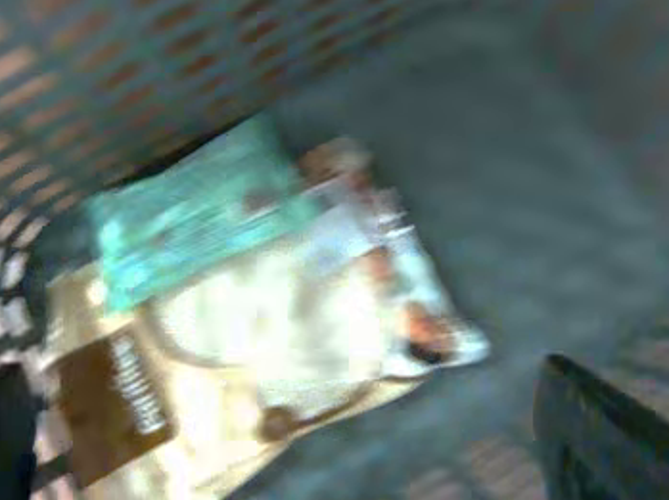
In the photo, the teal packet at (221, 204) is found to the left of the gripper.
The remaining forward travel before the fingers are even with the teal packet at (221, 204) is 9.3 inches.
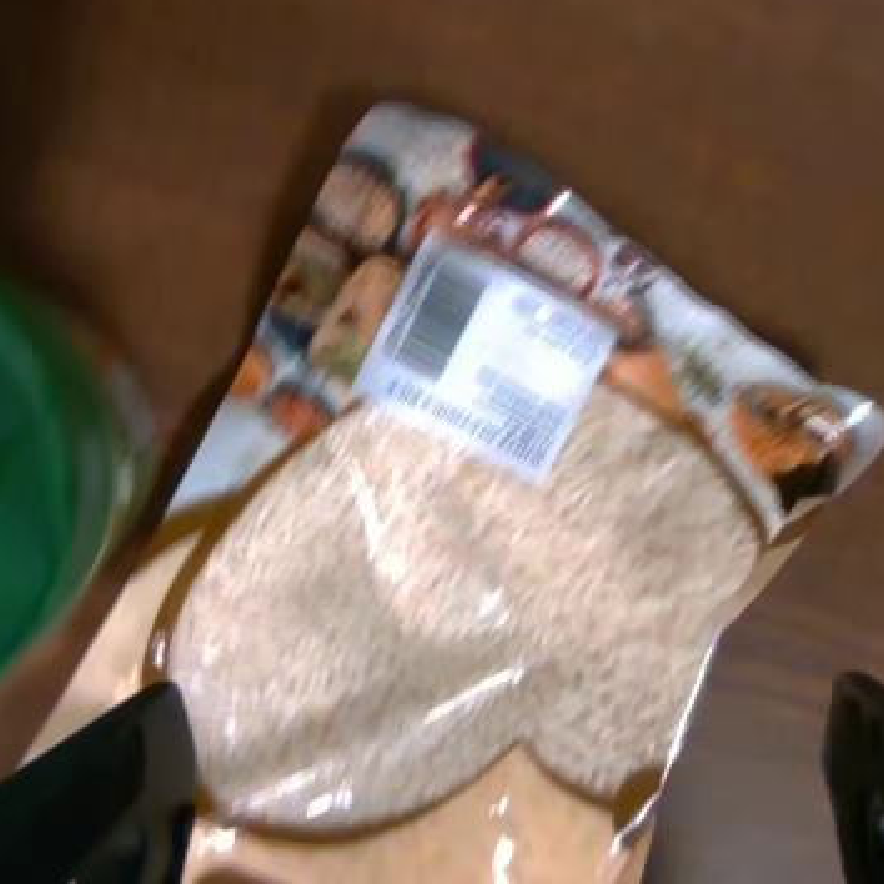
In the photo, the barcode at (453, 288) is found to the left of the gripper.
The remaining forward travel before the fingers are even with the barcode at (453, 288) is 4.1 inches.
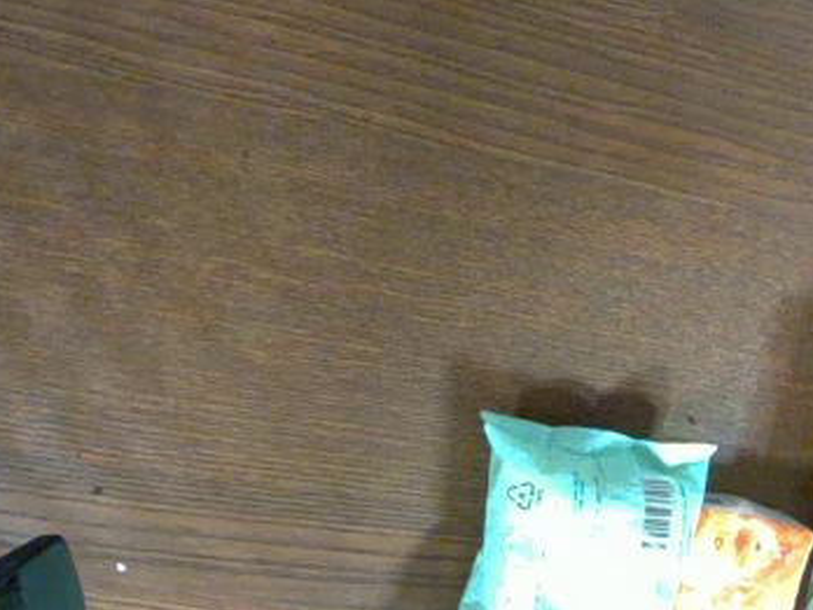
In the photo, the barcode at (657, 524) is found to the right of the gripper.
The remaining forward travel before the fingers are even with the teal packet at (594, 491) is 4.9 inches.
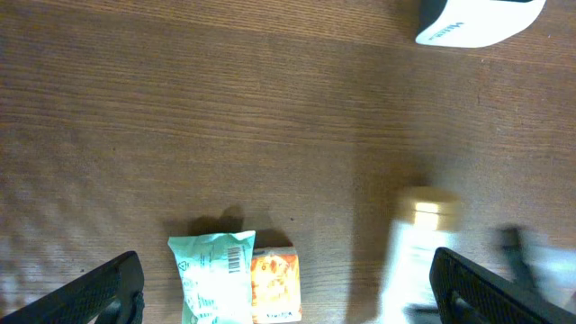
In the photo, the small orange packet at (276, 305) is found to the left of the gripper.
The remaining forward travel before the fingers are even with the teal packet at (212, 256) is 5.3 inches.
